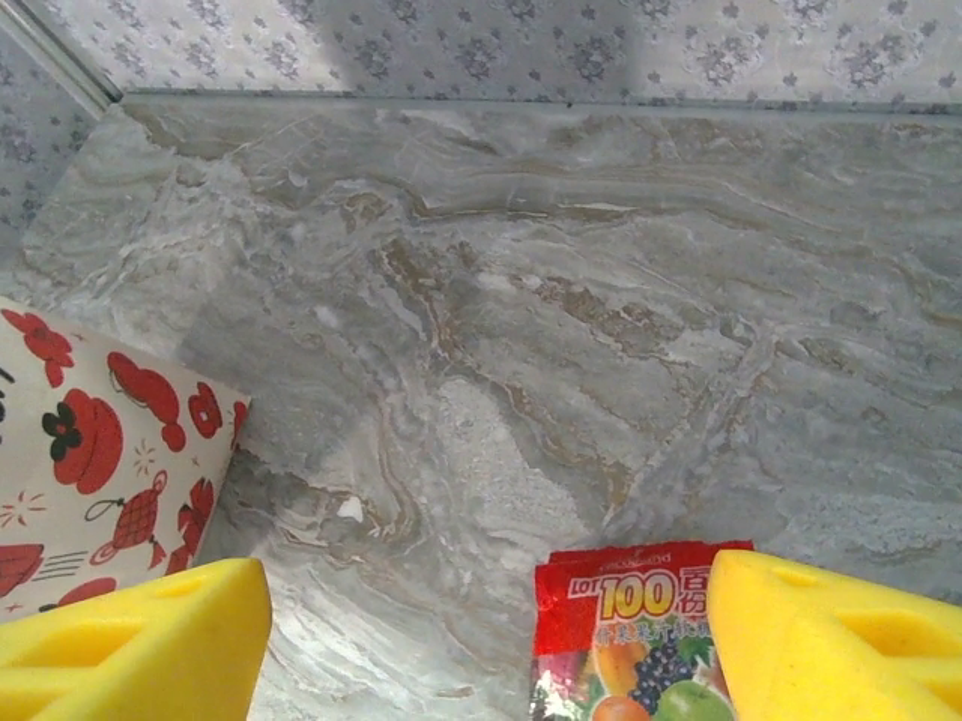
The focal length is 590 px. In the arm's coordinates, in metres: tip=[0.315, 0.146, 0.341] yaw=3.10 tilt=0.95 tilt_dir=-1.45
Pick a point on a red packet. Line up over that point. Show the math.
Red packet: pixel (632, 622)
Where the gripper would land: (597, 645)
Offset right in the image ~ 0.021 m
Offset up in the image ~ 0.011 m
Image right, in the arm's axes = (cos(yaw), sin(yaw)) = (cos(3.10), sin(3.10)) = (-0.999, 0.042)
Image up, in the arm's axes = (-sin(yaw), cos(yaw)) = (-0.042, -0.999)
Move = offset right * image right + offset up * image up = 0.021 * (-0.999, 0.042) + 0.011 * (-0.042, -0.999) = (-0.021, -0.010) m
Goal = tip + move = (0.315, 0.146) + (-0.021, -0.010) = (0.294, 0.136) m
Distance to move = sqrt((-0.021)**2 + (-0.010)**2) = 0.023 m
Already lined up (within 0.02 m)? 0.023 >= 0.02, so no
